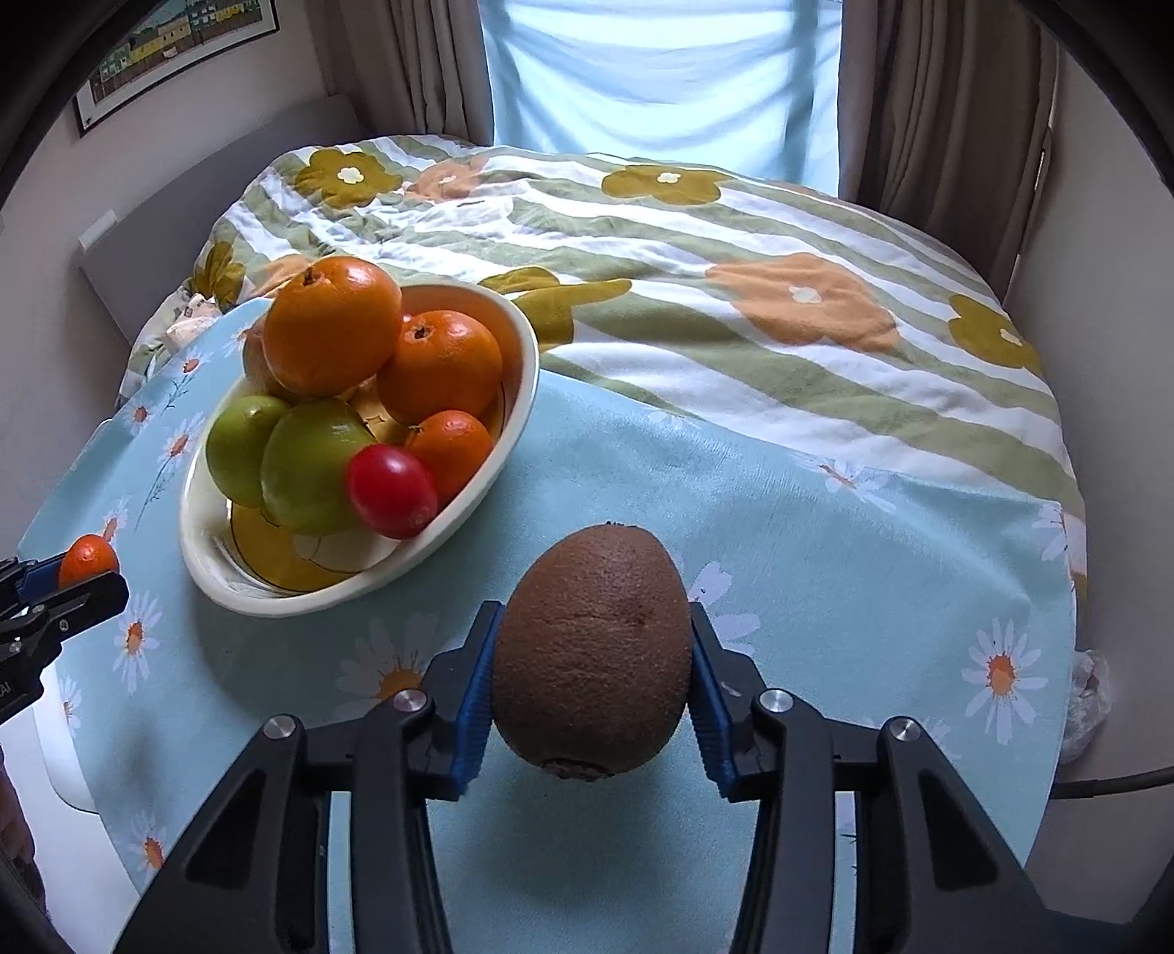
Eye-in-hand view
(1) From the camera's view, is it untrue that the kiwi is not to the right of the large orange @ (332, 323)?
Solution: yes
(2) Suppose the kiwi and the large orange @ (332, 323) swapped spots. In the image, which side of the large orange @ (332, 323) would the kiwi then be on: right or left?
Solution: left
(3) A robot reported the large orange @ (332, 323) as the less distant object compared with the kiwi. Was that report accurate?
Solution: no
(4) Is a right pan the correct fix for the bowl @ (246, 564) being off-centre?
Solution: no
